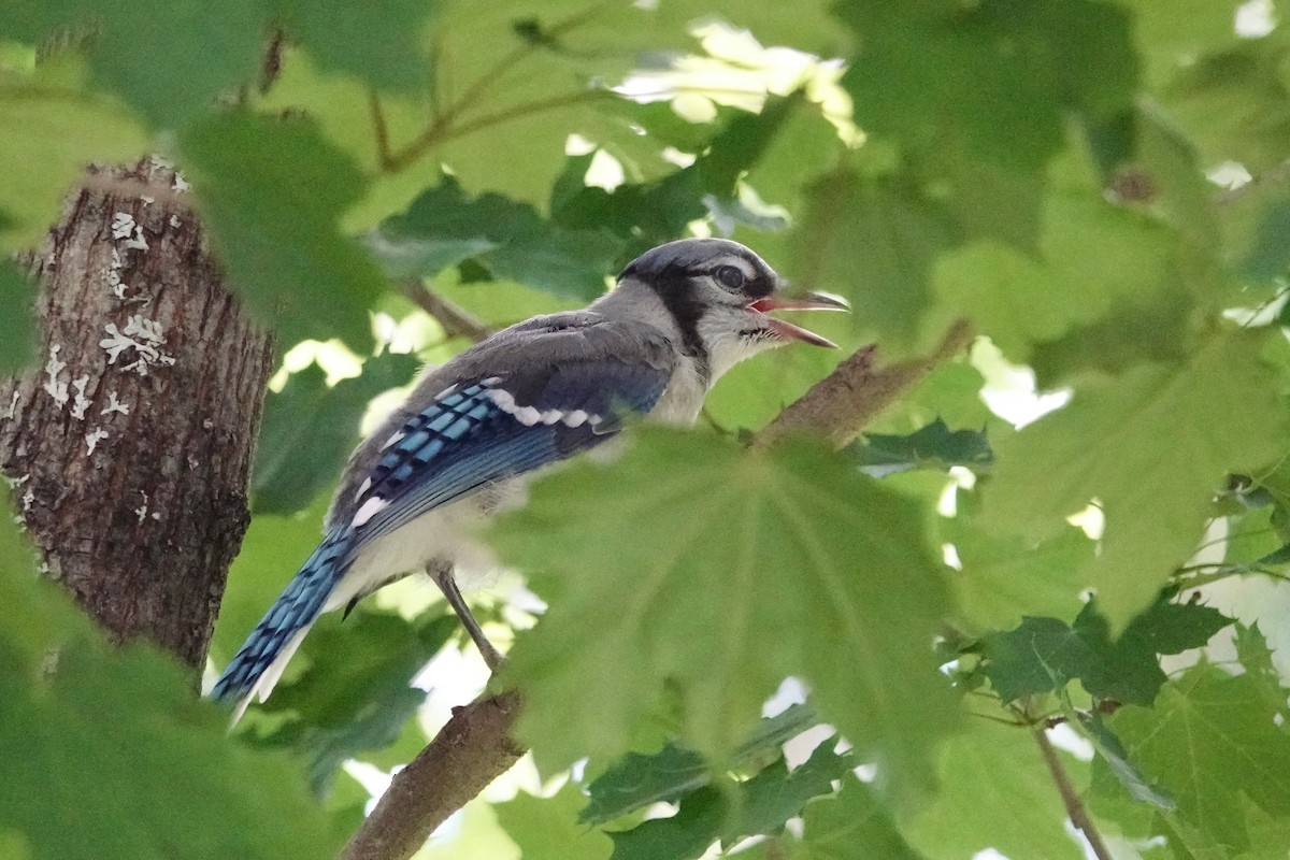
In this image, is the blue jay over 40 cm away from the camera? Return JSON.
Answer: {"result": true}
How far away does pixel x=1088, y=362 sit from the point where this was shot? In centimeters, please. Return JSON.
Answer: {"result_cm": 42.8}
Can you measure pixel x=530, y=384 to the blue jay at pixel x=521, y=430? In centimeters, please. Return JSON.
Answer: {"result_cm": 1.7}
From the camera's viewpoint, is pixel x=530, y=384 closer in than pixel x=1112, y=488? Return JSON.
Answer: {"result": false}
Camera distance of pixel x=1090, y=24? In centimeters, please. Return JSON.
Answer: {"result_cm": 38.7}
In the actual world, pixel x=1090, y=24 is how far from pixel x=1088, y=362? In centimeters, please. Return JSON.
Answer: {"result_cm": 7.0}
